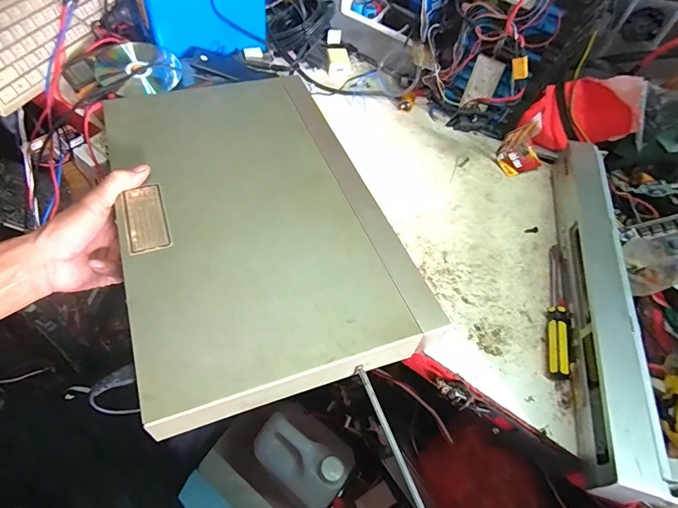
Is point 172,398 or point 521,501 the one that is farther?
point 521,501

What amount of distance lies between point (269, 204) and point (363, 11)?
43.5 centimetres

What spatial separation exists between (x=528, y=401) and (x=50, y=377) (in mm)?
752

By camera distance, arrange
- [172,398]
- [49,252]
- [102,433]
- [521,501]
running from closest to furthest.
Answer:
[172,398] < [49,252] < [102,433] < [521,501]

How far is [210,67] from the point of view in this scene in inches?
22.91

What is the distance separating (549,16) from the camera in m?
0.48

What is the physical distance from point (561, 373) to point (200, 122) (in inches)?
18.84

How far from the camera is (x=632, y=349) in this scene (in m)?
0.39

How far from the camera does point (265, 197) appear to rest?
433 millimetres

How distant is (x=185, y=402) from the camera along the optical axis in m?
0.30

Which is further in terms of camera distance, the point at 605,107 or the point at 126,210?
the point at 605,107

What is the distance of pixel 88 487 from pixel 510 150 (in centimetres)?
65.6

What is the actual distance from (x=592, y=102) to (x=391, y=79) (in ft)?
0.92

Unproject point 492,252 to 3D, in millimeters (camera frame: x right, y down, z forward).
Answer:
(179, -2, 497)

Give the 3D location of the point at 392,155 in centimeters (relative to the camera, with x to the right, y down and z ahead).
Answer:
(7.2, -13.9, 57.5)

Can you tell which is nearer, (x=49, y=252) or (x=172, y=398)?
(x=172, y=398)

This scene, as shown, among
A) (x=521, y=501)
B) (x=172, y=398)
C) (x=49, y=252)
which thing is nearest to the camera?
(x=172, y=398)

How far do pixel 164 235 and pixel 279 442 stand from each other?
51.5 cm

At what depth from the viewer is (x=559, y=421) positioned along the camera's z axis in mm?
386

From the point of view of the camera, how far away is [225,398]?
304mm

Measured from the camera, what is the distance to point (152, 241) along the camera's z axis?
1.235ft

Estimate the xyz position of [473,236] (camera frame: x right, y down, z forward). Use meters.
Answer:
(0.161, -0.022, 0.508)

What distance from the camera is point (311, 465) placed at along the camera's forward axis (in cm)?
71.4
